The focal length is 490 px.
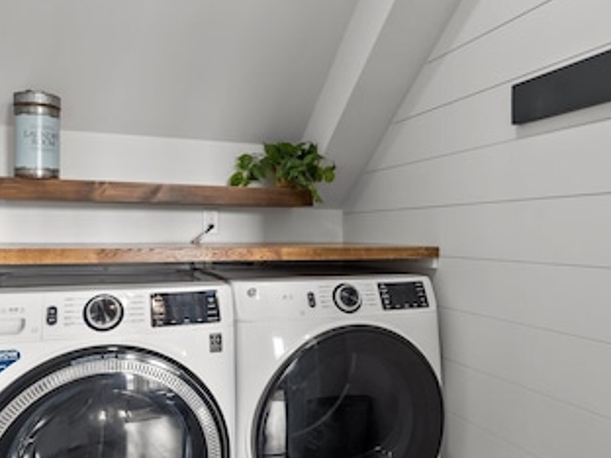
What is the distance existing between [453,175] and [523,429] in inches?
29.8

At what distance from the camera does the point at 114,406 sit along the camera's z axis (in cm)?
118

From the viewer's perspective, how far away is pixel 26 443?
1.11 metres

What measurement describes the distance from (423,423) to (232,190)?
1.09 m

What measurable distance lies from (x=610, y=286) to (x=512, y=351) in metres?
0.35

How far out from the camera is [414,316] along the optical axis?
1.49 m

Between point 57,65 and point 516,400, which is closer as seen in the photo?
point 516,400

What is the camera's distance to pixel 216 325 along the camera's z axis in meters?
1.26

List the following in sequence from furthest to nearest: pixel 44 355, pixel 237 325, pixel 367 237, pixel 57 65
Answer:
pixel 367 237, pixel 57 65, pixel 237 325, pixel 44 355

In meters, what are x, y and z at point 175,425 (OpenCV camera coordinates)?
(-0.34, 0.51, 1.23)

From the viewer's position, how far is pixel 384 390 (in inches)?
57.5

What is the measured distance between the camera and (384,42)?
160 centimetres

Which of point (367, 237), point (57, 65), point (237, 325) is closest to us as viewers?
point (237, 325)

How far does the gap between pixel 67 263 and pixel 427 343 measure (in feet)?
3.47

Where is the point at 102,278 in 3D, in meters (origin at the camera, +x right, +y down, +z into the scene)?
(-0.62, 0.15, 1.46)

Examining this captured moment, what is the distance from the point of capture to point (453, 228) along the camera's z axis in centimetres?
156

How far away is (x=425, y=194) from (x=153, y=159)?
113 centimetres

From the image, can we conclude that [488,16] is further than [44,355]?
Yes

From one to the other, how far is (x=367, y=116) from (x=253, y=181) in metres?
0.55

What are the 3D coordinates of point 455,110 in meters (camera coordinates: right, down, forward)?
(0.47, -0.37, 1.55)

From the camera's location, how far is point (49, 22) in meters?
1.57

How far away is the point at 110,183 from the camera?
5.84 feet

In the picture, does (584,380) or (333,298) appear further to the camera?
(333,298)
